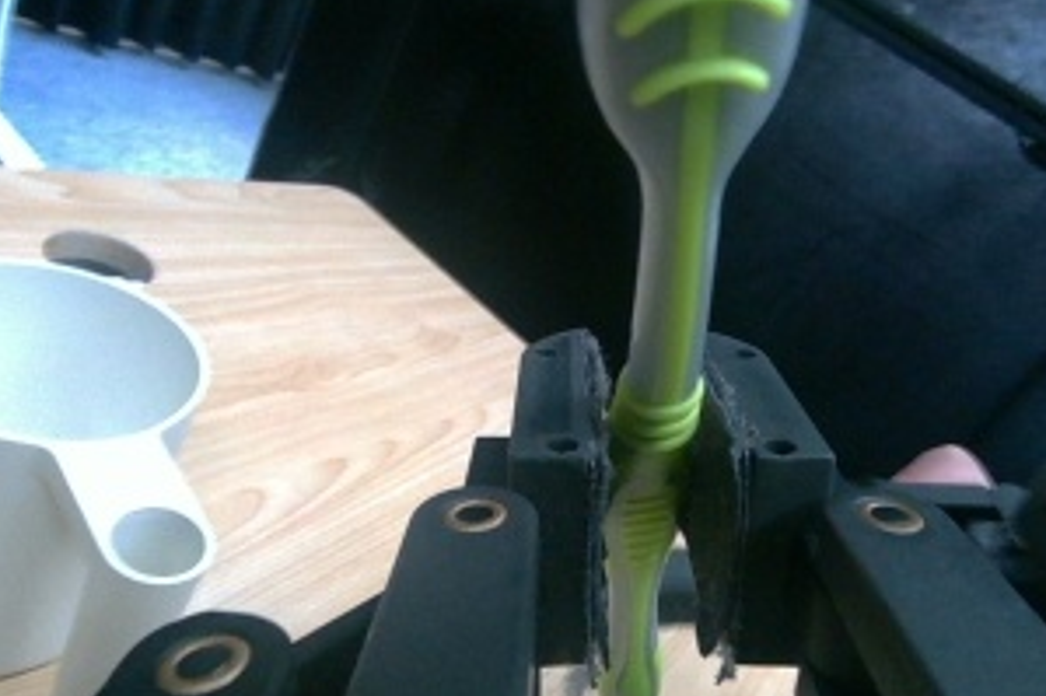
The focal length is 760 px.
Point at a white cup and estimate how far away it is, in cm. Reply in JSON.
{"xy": [29, 540], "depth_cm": 18.2}
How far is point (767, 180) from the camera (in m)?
1.178
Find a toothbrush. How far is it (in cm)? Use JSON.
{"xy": [687, 15], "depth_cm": 6.4}
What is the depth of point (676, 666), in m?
0.376
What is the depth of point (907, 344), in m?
1.098
